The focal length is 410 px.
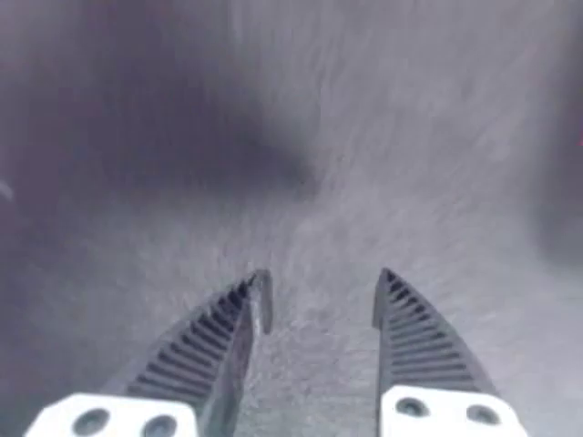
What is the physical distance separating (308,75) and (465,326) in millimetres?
127

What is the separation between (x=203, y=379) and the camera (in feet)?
0.283

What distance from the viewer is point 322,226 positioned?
0.176 metres

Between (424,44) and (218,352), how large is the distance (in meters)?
0.151

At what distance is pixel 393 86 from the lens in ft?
0.577

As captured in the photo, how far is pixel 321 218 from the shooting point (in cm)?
17.6

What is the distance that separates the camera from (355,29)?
0.174 meters

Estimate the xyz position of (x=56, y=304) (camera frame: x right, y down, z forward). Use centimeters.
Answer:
(-9.5, 3.8, 17.1)

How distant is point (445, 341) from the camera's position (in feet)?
0.310

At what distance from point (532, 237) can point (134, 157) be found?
0.173m

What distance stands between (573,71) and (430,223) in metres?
0.091

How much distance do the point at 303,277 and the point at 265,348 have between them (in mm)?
34

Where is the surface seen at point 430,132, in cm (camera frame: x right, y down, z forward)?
(6.1, -3.4, 17.7)

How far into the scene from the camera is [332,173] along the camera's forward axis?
0.576ft

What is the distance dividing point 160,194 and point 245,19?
0.080m

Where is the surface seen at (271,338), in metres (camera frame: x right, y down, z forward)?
(-0.006, 0.053, 0.176)

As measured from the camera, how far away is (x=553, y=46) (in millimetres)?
179

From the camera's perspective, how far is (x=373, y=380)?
177 mm
